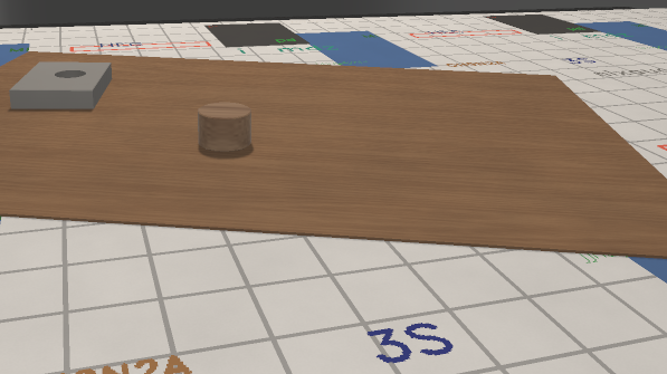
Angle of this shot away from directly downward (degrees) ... 66 deg
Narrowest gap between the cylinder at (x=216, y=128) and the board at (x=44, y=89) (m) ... 0.102 m
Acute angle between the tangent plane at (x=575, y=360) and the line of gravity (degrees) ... 90 deg
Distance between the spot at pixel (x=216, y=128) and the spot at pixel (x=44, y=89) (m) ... 0.153 m
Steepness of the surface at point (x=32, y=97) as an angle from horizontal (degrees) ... 90 deg
